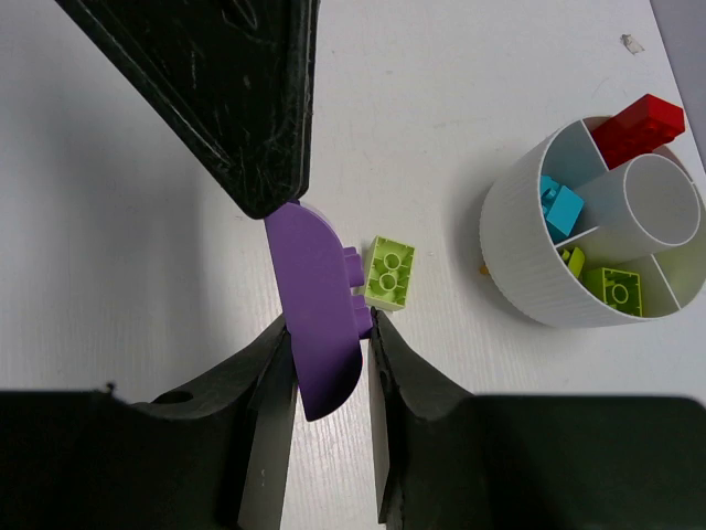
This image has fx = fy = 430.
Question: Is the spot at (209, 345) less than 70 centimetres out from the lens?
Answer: yes

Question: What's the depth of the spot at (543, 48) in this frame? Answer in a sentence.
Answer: Along the camera's viewing axis, the spot at (543, 48) is 44.2 centimetres out.

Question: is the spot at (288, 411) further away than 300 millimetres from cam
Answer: no

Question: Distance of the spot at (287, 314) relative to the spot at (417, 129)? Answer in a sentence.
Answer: In the real scene, the spot at (417, 129) and the spot at (287, 314) are separated by 30.0 centimetres, point to point.

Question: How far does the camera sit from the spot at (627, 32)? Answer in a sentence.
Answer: The spot at (627, 32) has a depth from the camera of 48.4 centimetres.

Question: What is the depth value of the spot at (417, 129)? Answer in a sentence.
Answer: In camera coordinates, the spot at (417, 129) has a depth of 37.5 centimetres.

